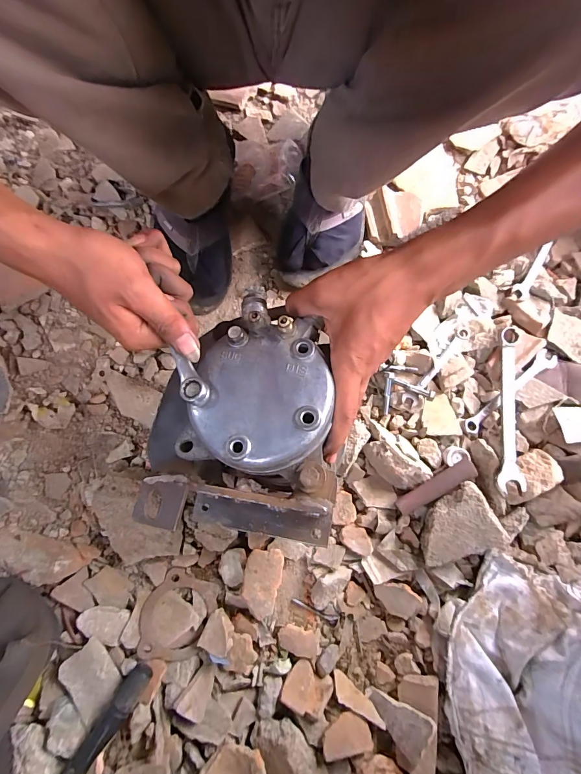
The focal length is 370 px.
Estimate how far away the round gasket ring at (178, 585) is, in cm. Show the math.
Edges: (184, 572), (144, 660)
Real size parallel to the image plane ≈ 11.0 cm
Apparent size = √((184 − 144)² + (660 − 572)²) = 97 px
Depth = focal length × real size / apparent size = 370 × 11.0 / 97 = 42.0 cm
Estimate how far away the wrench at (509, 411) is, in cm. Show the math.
Edges: (507, 326), (507, 494)
Real size parallel to the image plane ≈ 20.8 cm
Apparent size = 494 − 326 = 168 px
Depth = focal length × real size / apparent size = 370 × 20.8 / 168 = 45.8 cm
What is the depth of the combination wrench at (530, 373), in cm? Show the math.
Edges: (467, 433), (552, 354)
Real size parallel to the image plane ≈ 14.8 cm
Apparent size = √((552 − 467)² + (433 − 354)²) = 116 px
Depth = focal length × real size / apparent size = 370 × 14.8 / 116 = 47.2 cm
